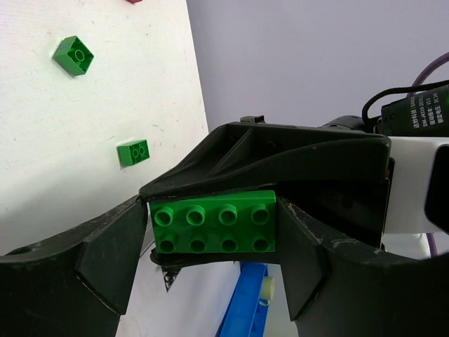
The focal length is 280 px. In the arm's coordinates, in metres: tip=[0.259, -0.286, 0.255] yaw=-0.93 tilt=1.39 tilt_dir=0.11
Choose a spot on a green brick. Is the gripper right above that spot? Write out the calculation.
Green brick: at (234, 222)
Going straight down, the gripper lands: left of the image
Offset right in the image ≈ -0.010 m (measured in the arm's xy plane; from this camera angle, the point appears right of the landing spot)
Offset up in the image ≈ -0.010 m
Image right, in the arm's axes = (cos(yaw), sin(yaw)) = (cos(-0.93), sin(-0.93)) = (0.598, -0.802)
Image up, in the arm's axes = (-sin(yaw), cos(yaw)) = (0.802, 0.598)
Move = offset right · image right + offset up · image up = -0.010 · (0.598, -0.802) + (-0.010) · (0.802, 0.598) = (-0.014, 0.002) m
Goal = tip + move = (0.259, -0.286) + (-0.014, 0.002) = (0.245, -0.284) m
Distance to move = √((-0.014)² + 0.002²) = 0.014 m
Lined up (within 0.02 m)? 0.014 < 0.02, so yes
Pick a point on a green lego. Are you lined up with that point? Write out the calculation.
Green lego: at (72, 55)
Going straight down, the gripper lands: left of the image
Offset right in the image ≈ 0.086 m
Offset up in the image ≈ 0.173 m
Image right, in the arm's axes = (cos(yaw), sin(yaw)) = (cos(-0.93), sin(-0.93)) = (0.598, -0.802)
Image up, in the arm's axes = (-sin(yaw), cos(yaw)) = (0.802, 0.598)
Move = offset right · image right + offset up · image up = 0.086 · (0.598, -0.802) + 0.173 · (0.802, 0.598) = (0.190, 0.034) m
Goal = tip + move = (0.259, -0.286) + (0.190, 0.034) = (0.449, -0.252) m
Distance to move = √(0.190² + 0.034²) = 0.193 m
Lined up (within 0.02 m)? 0.193 ≥ 0.02, so no
